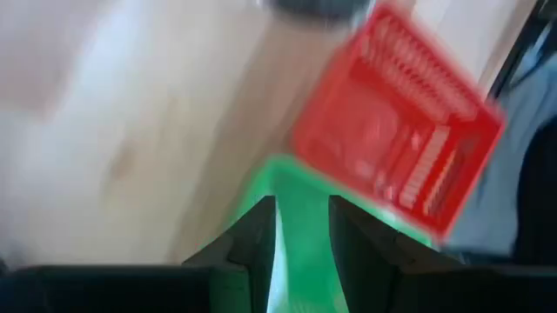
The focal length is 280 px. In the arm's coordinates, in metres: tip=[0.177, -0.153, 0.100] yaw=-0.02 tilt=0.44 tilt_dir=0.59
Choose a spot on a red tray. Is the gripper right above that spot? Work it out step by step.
Red tray: at (399, 127)
Going straight down, the gripper lands at: (239, 170)
Offset right in the image ≈ 0.148 m
Offset up in the image ≈ 0.032 m
Image right, in the arm's axes = (cos(yaw), sin(yaw)) = (cos(-0.02), sin(-0.02)) = (1.000, -0.020)
Image up, in the arm's axes = (-sin(yaw), cos(yaw)) = (0.020, 1.000)
Move = offset right × image right + offset up × image up = 0.148 × (1.000, -0.020) + 0.032 × (0.020, 1.000) = (0.149, 0.029) m
Target = tip + move = (0.177, -0.153) + (0.149, 0.029) = (0.326, -0.124) m
Length of the move = √(0.149² + 0.029²) = 0.152 m
Lined up (within 0.02 m)? 0.152 ≥ 0.02, so no
